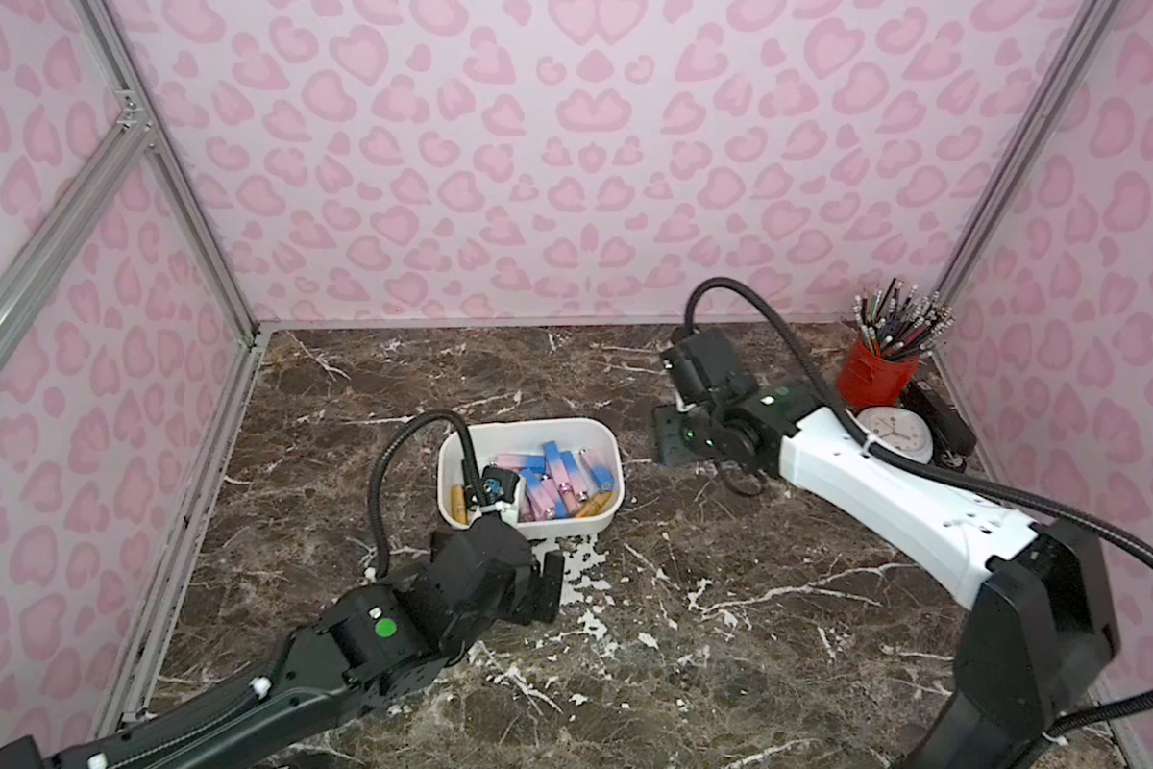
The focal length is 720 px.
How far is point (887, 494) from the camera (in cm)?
52.8
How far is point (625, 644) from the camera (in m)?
0.884
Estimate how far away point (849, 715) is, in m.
0.831
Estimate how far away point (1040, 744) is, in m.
0.526
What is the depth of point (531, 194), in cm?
109.0
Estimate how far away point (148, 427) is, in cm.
100.6
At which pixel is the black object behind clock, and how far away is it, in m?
(950, 434), 1.031 m
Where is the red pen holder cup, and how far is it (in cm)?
(867, 380), 105.5 cm
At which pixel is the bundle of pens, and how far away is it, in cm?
(895, 322), 104.7 cm
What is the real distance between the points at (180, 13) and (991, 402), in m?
1.281
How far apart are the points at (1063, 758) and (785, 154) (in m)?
0.821
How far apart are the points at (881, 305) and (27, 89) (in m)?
1.119
